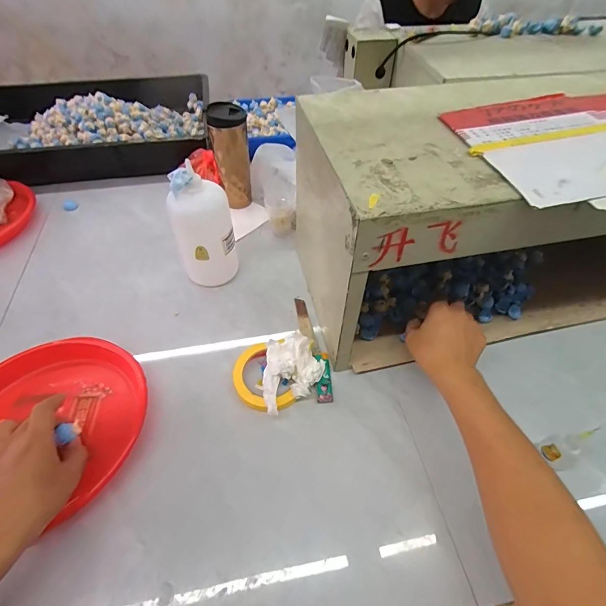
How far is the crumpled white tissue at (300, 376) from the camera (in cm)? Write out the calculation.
Edge pixels: (276, 341), (276, 415)
Physical size ≈ 10.6 cm
Size in the image = 415 − 341 = 74 px
Focal length ≈ 360 px
Depth = focal length × physical size / size in the image = 360 × 10.6 / 74 = 51.6 cm
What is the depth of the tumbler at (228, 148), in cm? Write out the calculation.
Edge pixels: (225, 101), (232, 208)
Physical size ≈ 22.2 cm
Size in the image = √((232 − 225)² + (208 − 101)²) = 107 px
Depth = focal length × physical size / size in the image = 360 × 22.2 / 107 = 74.7 cm
